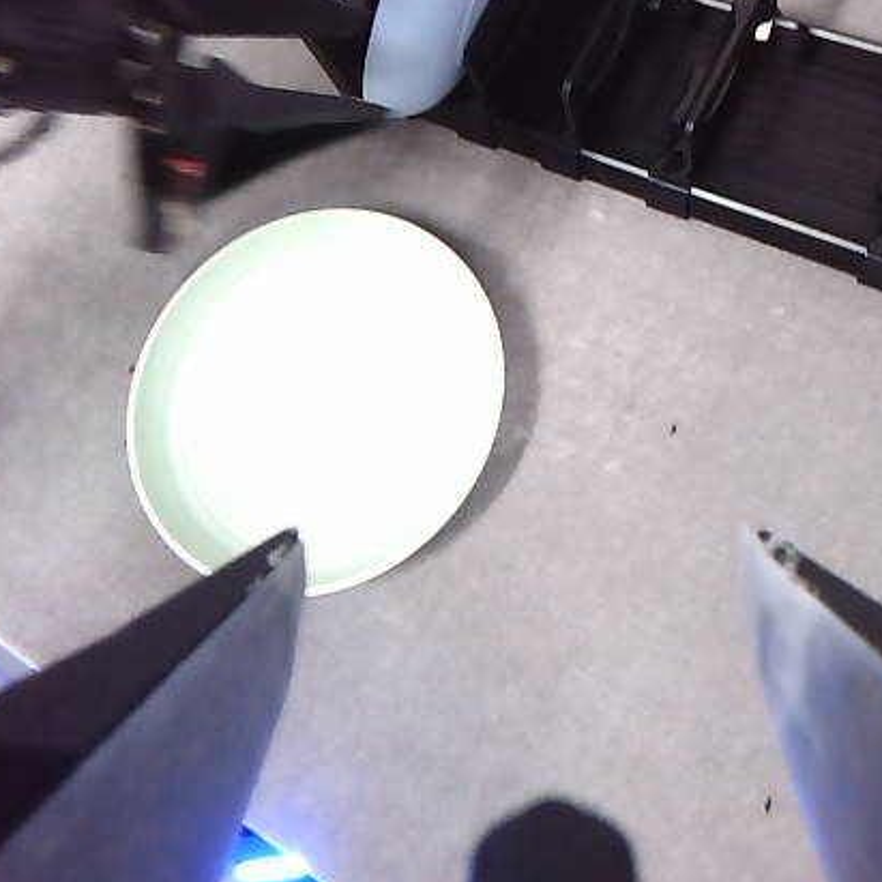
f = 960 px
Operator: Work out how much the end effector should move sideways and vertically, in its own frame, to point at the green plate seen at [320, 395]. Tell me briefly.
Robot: Move 4.5 inches to the left and 4.9 inches down.
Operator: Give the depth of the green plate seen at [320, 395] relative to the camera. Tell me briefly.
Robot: Looks like 19.9 inches.
